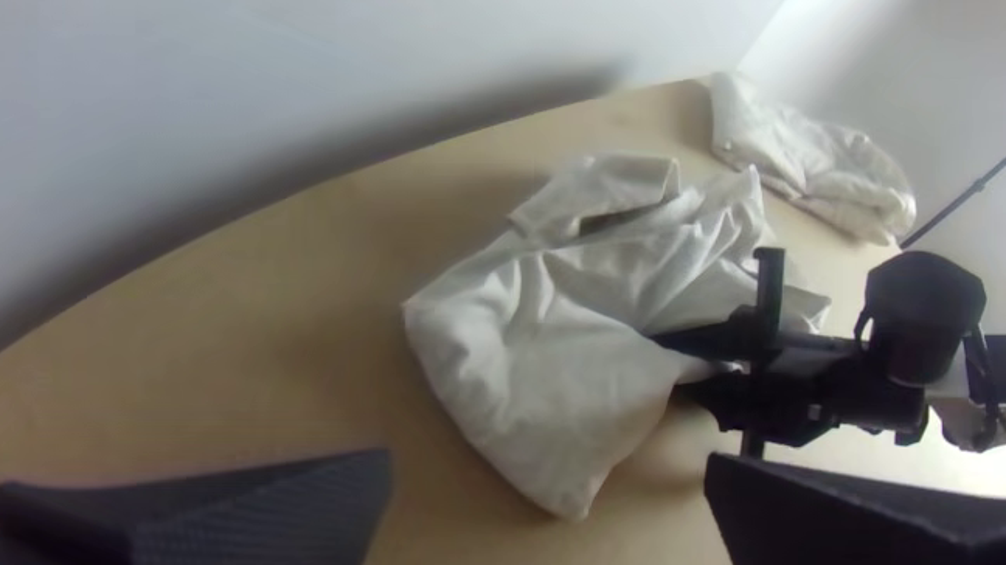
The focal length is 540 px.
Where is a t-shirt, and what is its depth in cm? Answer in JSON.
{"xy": [555, 336], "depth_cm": 35.6}
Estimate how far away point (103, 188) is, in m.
0.33
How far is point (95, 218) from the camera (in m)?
0.34
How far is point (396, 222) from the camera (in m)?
0.39
